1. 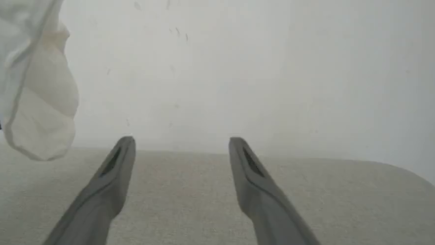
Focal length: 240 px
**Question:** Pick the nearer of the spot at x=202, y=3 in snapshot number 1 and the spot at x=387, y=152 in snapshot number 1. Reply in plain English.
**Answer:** From the camera's viewpoint, the closer of the spot at x=202, y=3 in snapshot number 1 and the spot at x=387, y=152 in snapshot number 1 is the spot at x=202, y=3 in snapshot number 1.

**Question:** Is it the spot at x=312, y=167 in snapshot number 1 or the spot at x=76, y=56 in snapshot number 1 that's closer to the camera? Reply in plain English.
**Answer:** Between the spot at x=312, y=167 in snapshot number 1 and the spot at x=76, y=56 in snapshot number 1, the one more in the foreground is the spot at x=312, y=167 in snapshot number 1.

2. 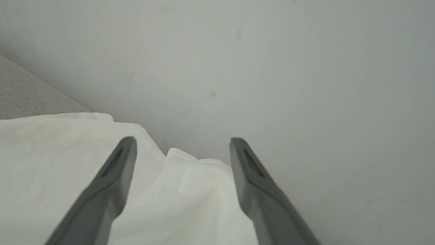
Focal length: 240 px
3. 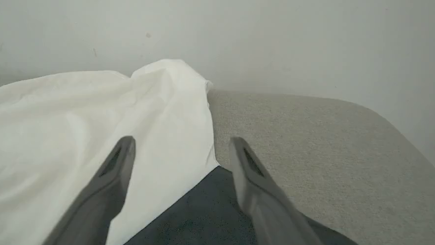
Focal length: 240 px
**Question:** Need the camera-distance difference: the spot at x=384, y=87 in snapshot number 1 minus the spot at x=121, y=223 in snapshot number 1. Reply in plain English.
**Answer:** The depth of the spot at x=384, y=87 in snapshot number 1 exceeds that of the spot at x=121, y=223 in snapshot number 1 by 255 millimetres.

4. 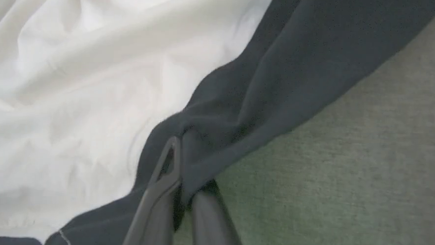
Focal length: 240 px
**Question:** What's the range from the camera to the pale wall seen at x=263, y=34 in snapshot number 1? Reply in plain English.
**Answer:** The distance from the camera to the pale wall seen at x=263, y=34 in snapshot number 1 is 478 millimetres.

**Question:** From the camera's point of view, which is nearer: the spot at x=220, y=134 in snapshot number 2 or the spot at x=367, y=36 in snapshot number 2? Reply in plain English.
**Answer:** In the comparison between the spot at x=220, y=134 in snapshot number 2 and the spot at x=367, y=36 in snapshot number 2, the closer to the camera is the spot at x=367, y=36 in snapshot number 2.

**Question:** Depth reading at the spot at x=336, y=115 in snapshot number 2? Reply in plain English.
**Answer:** Relative to the camera, the spot at x=336, y=115 in snapshot number 2 sits at a depth of 299 millimetres.

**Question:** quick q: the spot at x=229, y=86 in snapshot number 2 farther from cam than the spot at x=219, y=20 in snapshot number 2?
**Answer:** yes

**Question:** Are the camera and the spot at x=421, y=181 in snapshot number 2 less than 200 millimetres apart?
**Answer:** no

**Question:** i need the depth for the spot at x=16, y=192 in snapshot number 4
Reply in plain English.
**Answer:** The distance from the camera to the spot at x=16, y=192 in snapshot number 4 comes out to 146 millimetres.

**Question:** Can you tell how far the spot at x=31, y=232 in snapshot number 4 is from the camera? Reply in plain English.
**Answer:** From where the picture was taken, the spot at x=31, y=232 in snapshot number 4 is about 140 millimetres away.

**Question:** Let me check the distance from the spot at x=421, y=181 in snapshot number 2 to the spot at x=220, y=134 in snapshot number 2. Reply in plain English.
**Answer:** The 3D distance between the spot at x=421, y=181 in snapshot number 2 and the spot at x=220, y=134 in snapshot number 2 comes to 246 millimetres.

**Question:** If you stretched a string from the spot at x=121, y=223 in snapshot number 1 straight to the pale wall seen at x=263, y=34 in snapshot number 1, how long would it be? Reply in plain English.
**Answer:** Going straight from the spot at x=121, y=223 in snapshot number 1 to the pale wall seen at x=263, y=34 in snapshot number 1 covers 404 millimetres.

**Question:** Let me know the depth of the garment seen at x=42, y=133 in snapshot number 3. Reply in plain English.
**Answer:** The range from the camera to the garment seen at x=42, y=133 in snapshot number 3 is 260 millimetres.

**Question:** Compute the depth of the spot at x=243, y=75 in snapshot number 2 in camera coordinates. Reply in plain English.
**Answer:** Seen from the camera, the spot at x=243, y=75 in snapshot number 2 lies at a depth of 301 millimetres.

